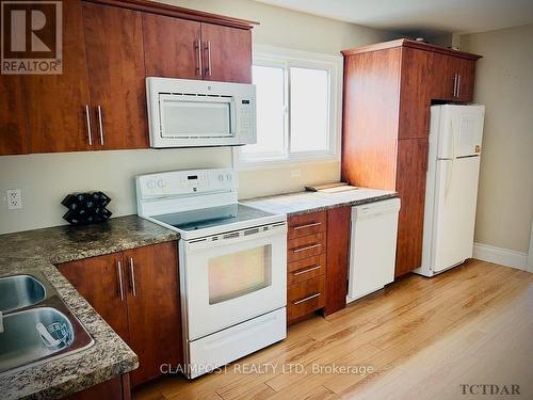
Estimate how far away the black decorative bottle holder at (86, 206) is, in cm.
234.8
